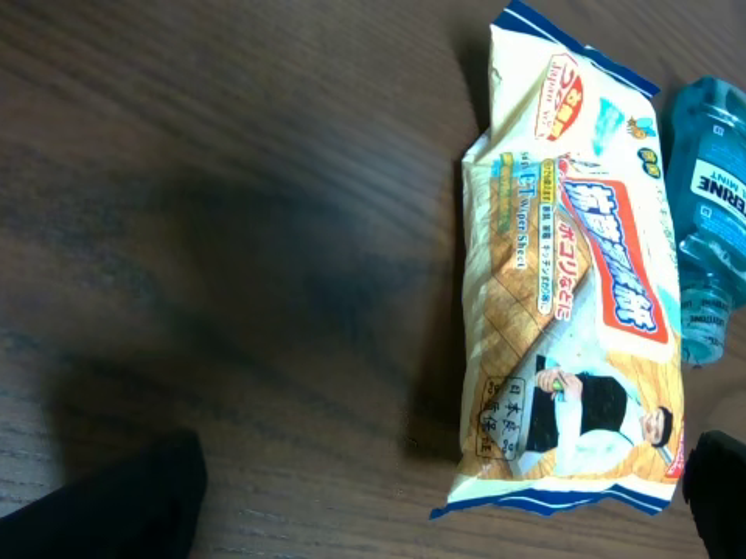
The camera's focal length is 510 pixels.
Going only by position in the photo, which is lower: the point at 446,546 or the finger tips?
The point at 446,546 is lower in the photo.
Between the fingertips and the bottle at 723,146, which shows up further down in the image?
In the image, the fingertips appear further down.
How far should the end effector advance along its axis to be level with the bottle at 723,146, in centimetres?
Approx. 21.8 centimetres.
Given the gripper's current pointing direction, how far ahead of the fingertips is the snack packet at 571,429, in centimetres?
The snack packet at 571,429: 6.1 centimetres.
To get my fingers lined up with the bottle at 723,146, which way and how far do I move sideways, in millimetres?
160 millimetres right, roughly.
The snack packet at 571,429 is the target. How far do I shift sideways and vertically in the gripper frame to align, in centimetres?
Move 4.5 centimetres right and 4.8 centimetres down.
